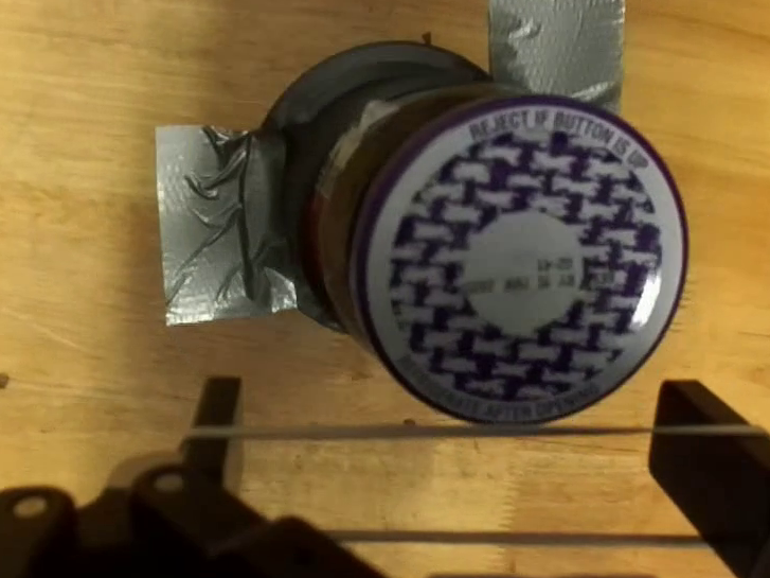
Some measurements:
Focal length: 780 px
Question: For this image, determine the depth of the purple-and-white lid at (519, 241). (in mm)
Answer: About 148 mm.

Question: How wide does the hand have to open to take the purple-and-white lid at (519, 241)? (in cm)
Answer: Just about 6.5 cm.

